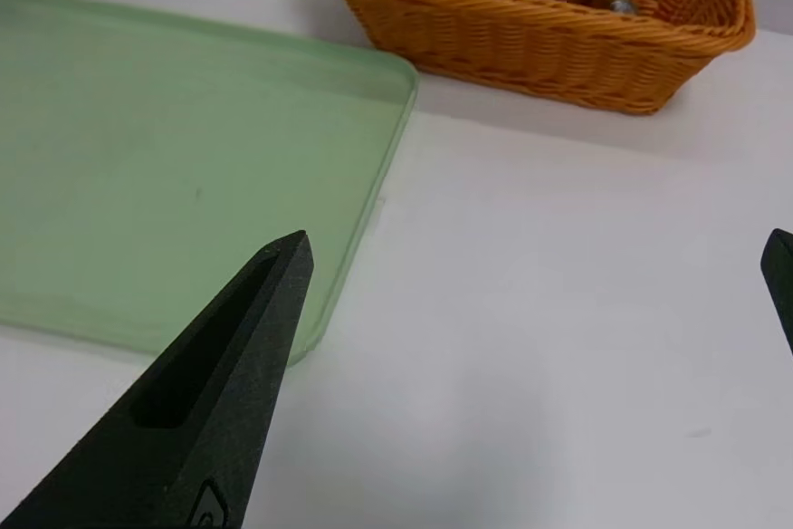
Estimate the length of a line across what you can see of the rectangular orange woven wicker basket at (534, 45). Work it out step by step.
True span ≈ 26.1 cm
Edge pixels: (365, 29), (754, 29)
Span in the image = 754 - 365 = 389 px
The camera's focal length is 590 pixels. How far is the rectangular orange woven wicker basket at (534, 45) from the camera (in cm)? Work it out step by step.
Depth = focal length × true span / span in the image = 590 × 26.1 / 389 = 39.6 cm
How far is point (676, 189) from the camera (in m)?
0.402
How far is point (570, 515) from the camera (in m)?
0.268
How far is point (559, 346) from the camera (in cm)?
32.0
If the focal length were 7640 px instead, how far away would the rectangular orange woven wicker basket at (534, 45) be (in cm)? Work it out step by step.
Depth = focal length × true span / span in the image = 7640 × 26.1 / 389 = 512.6 cm
